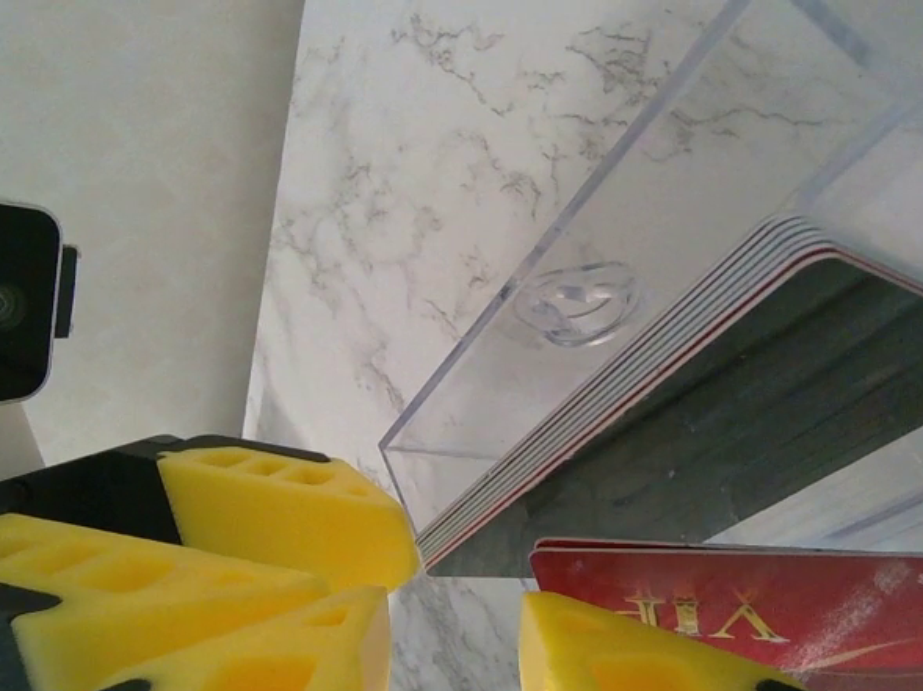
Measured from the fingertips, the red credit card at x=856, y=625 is 6.0 cm away.
